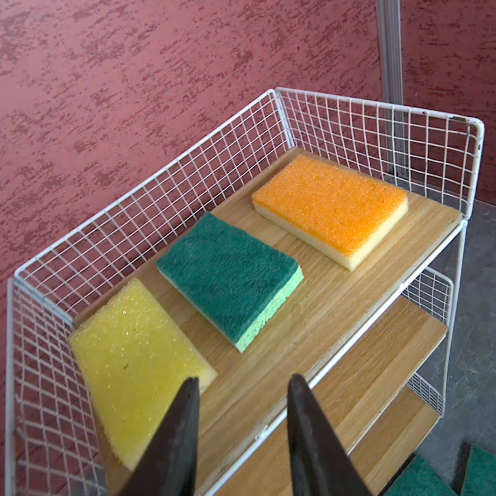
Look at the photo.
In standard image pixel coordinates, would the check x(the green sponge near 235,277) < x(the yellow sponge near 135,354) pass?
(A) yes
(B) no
(B)
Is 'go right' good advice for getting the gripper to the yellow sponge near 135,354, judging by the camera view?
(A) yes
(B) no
(B)
